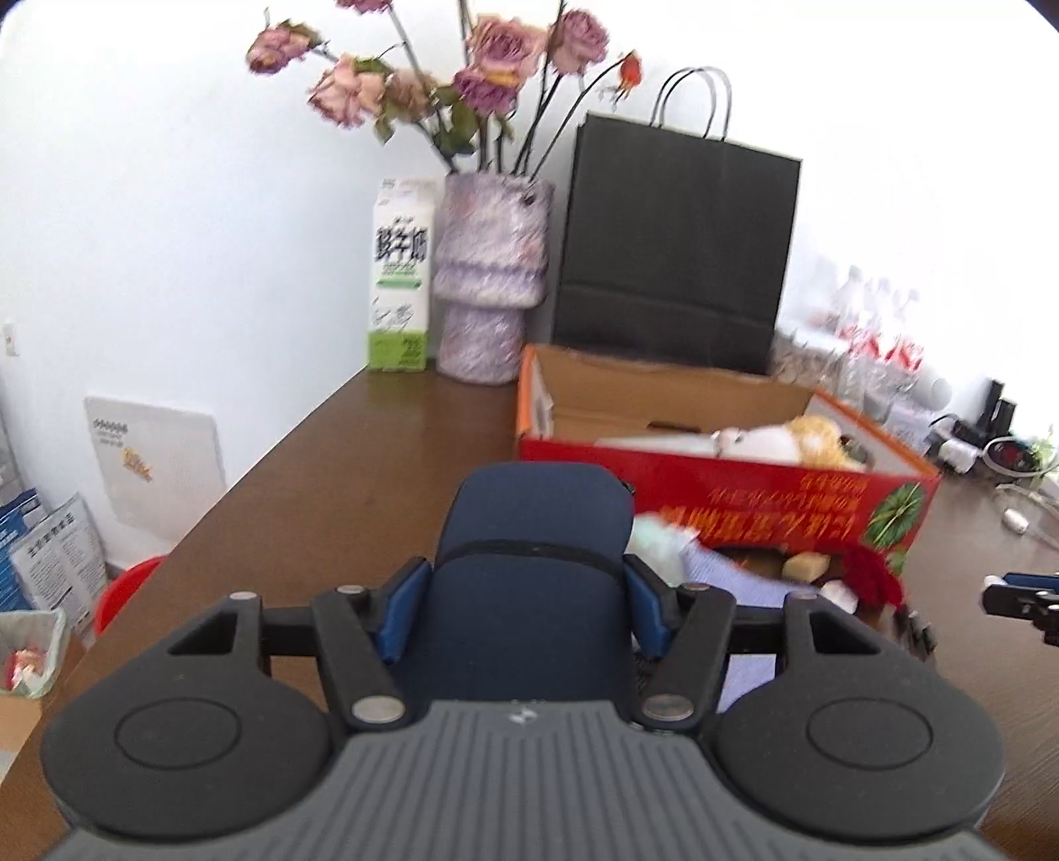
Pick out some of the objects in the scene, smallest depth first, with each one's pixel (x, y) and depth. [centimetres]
1. pink rose: [507, 53], 33.4 cm
2. plush toy: [811, 441], 33.8 cm
3. pink rose: [343, 94], 33.9 cm
4. pink rose: [580, 40], 34.1 cm
5. pink rose: [486, 97], 37.0 cm
6. pink rose: [405, 89], 43.6 cm
7. black paper bag: [676, 248], 49.1 cm
8. purple flower vase: [491, 255], 49.5 cm
9. red cardboard box: [568, 401], 49.6 cm
10. clear plastic bottle: [850, 385], 51.0 cm
11. milk carton: [404, 235], 51.9 cm
12. clear plastic bottle: [848, 295], 54.5 cm
13. clear plastic bottle: [858, 328], 54.9 cm
14. clear plastic bottle: [885, 326], 55.1 cm
15. clear plastic bottle: [910, 350], 55.2 cm

